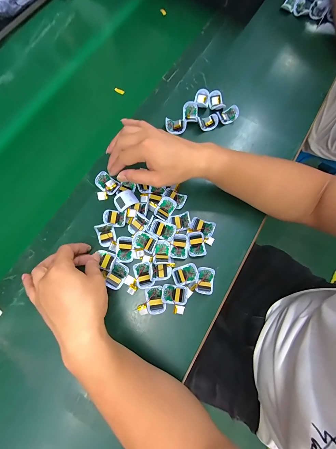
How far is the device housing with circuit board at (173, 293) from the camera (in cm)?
35.5
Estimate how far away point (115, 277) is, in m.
0.354
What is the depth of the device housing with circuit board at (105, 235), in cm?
37.4
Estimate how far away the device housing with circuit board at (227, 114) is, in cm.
45.4
